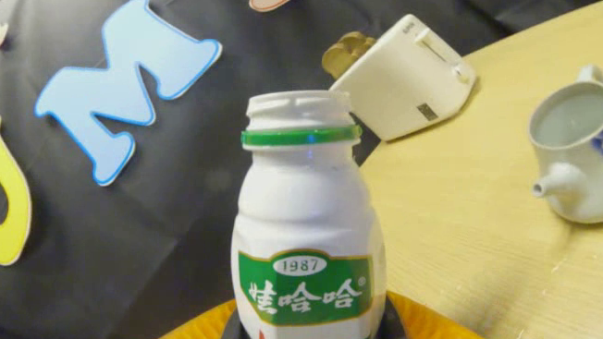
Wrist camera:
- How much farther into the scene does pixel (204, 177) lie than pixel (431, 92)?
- My estimate is 131 mm.
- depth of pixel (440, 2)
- Looks like 564 mm.
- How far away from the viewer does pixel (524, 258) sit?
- Roughly 146 mm.
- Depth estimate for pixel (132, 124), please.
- Estimated at 478 mm.
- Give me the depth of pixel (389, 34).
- It's roughly 369 mm from the lens.
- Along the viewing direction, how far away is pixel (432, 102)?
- I'd estimate 391 mm.
